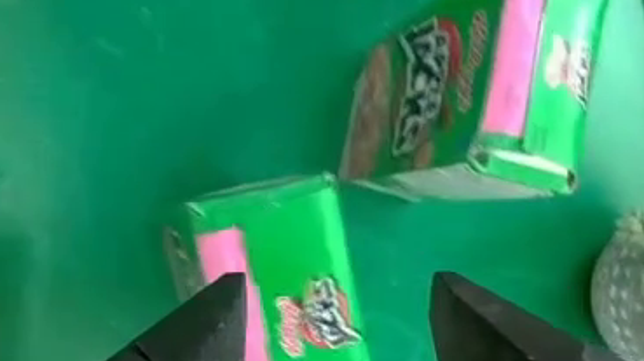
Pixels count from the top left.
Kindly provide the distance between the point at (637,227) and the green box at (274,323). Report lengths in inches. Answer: 8.1in
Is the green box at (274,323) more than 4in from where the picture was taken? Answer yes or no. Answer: Yes
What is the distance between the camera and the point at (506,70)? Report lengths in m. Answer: 0.179m
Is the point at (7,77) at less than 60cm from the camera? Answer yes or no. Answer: Yes
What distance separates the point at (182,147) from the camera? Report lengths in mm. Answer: 264mm
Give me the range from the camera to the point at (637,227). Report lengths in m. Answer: 0.270m
